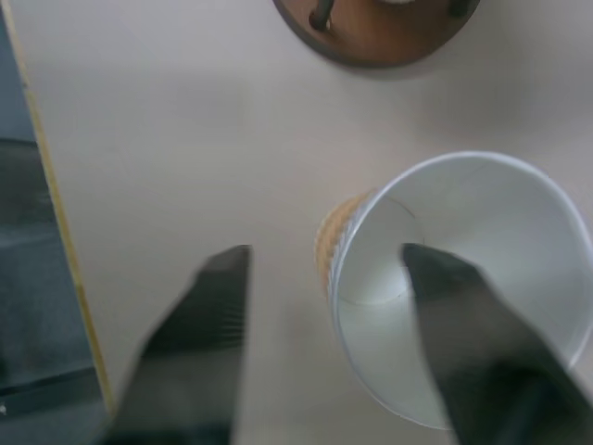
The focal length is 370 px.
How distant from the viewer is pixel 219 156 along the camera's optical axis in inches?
6.97

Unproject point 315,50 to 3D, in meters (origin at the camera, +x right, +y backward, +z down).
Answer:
(0.011, -0.177, -0.084)

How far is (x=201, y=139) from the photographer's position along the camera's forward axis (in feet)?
0.58

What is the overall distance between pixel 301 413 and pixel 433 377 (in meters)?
0.11

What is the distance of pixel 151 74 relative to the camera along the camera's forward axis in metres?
0.17

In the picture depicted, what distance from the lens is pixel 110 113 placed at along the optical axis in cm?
17.1

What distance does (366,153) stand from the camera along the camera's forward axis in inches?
7.28

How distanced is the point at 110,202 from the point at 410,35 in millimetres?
166

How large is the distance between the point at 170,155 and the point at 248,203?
43mm

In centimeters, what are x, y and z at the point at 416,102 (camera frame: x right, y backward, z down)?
(6.3, -18.6, -6.2)

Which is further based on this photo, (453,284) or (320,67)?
(320,67)

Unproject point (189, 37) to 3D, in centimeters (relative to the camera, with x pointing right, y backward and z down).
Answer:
(-4.8, -17.1, -8.8)

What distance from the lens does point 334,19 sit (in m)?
0.17

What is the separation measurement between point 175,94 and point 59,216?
0.261 feet

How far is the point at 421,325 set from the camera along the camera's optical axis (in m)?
0.08

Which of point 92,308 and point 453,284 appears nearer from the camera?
point 453,284

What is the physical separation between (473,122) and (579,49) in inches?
2.91

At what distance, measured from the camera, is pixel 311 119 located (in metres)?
0.18

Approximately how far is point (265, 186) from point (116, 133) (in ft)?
0.24

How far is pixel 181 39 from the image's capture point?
0.561 ft

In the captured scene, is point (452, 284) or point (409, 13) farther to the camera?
point (409, 13)
